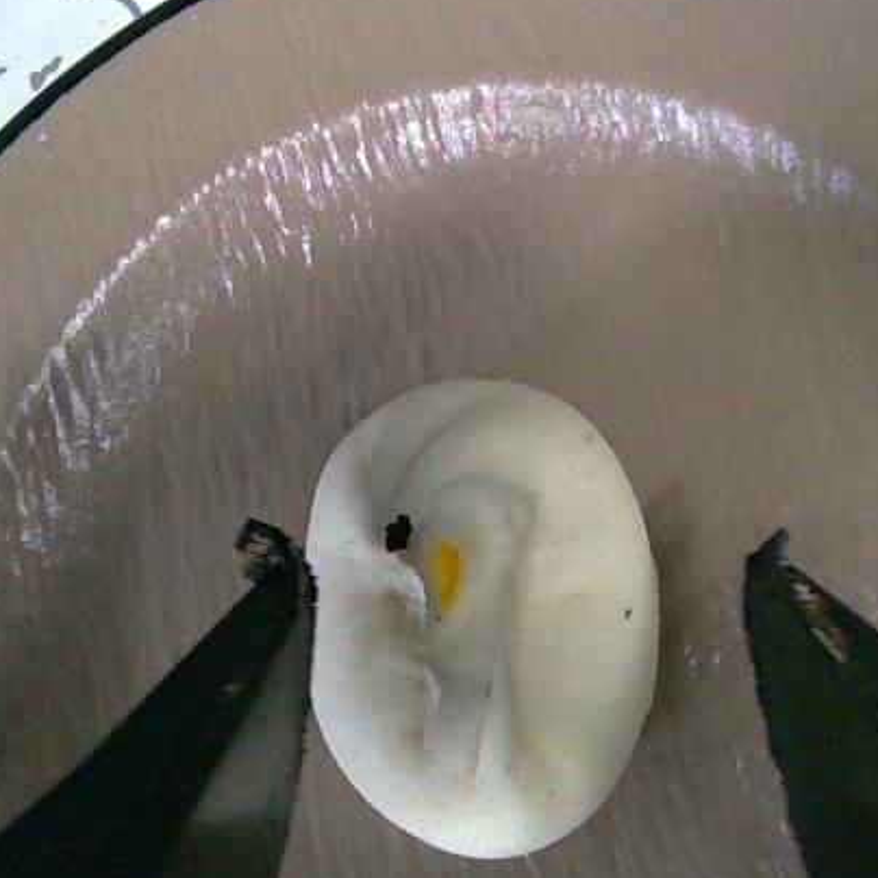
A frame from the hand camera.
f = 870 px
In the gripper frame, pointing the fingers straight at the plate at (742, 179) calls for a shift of 37 mm right and 32 mm up.
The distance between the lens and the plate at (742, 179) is 132 mm.
